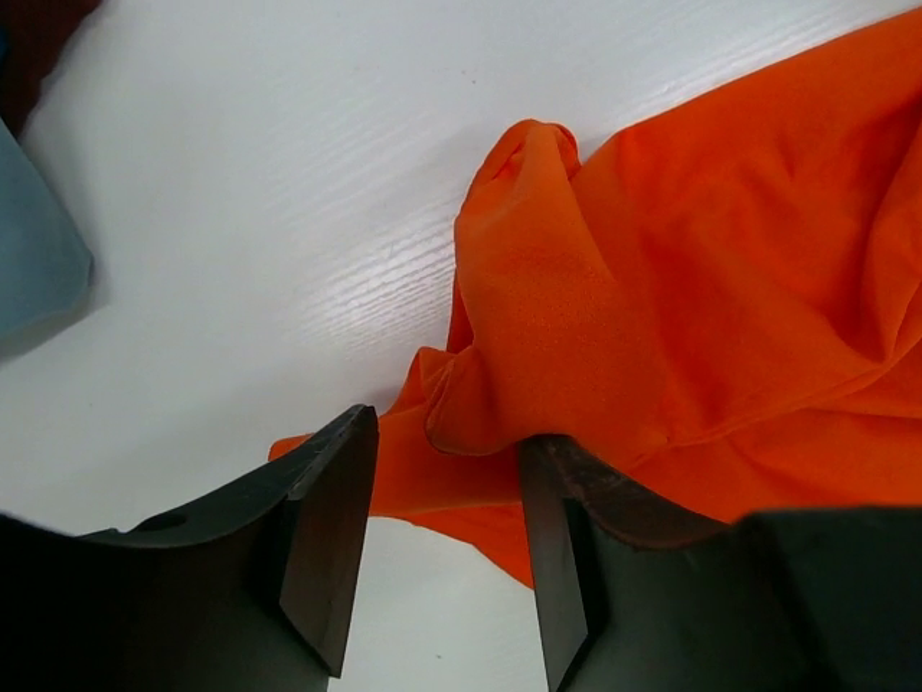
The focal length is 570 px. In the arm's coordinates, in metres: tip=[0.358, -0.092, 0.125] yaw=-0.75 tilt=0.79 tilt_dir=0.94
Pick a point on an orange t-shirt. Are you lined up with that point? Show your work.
Orange t-shirt: at (692, 289)
Where the gripper would land, going straight down: (444, 413)
Gap right in the image ≈ 0.088 m
Gap up in the image ≈ 0.034 m
Image right, in the arm's axes = (cos(yaw), sin(yaw)) = (cos(-0.75), sin(-0.75)) = (0.732, -0.682)
Image up, in the arm's axes = (-sin(yaw), cos(yaw)) = (0.682, 0.732)
Move = gap right · image right + gap up · image up = 0.088 · (0.732, -0.682) + 0.034 · (0.682, 0.732) = (0.088, -0.035) m
New position = tip + move = (0.358, -0.092) + (0.088, -0.035) = (0.446, -0.127) m
Length of the move = √(0.088² + (-0.035)²) = 0.095 m
Lined up (within 0.02 m)? 0.095 ≥ 0.02, so no
